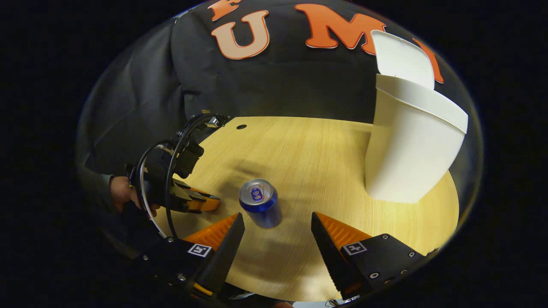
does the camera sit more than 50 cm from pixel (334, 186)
no
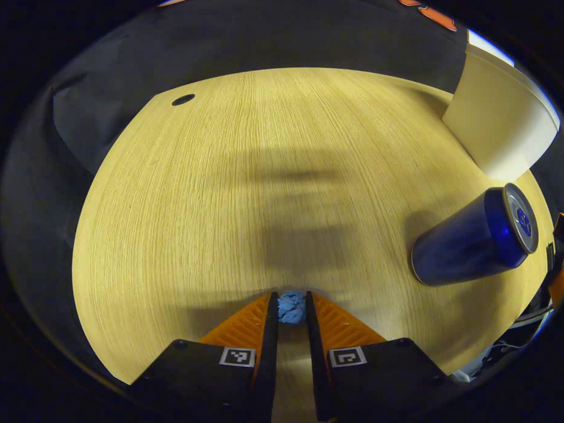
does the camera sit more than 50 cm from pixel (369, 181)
no
